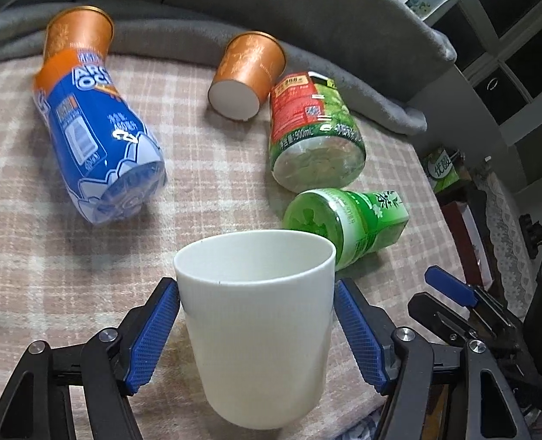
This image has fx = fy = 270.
What depth would a depth sensor at the camera report for the white cup at x=258, y=326 in inches? Number only.
3.5
Guess how far the grapefruit-label bottle at x=312, y=131 is from the lens. [inches] Number only.
7.6
How far back from the green tea bottle at x=349, y=222 is the grey blanket at x=349, y=79 along the optical axis in inches? Number only.
6.3
Could you estimate how much farther point x=302, y=97 is from the camera than the blue bottle at x=97, y=140 in inches? Number only.
4.0
Taking 20 in as the threshold, is point x=173, y=37 beyond it from the camera? Write 1 for yes and 0 for no.
0
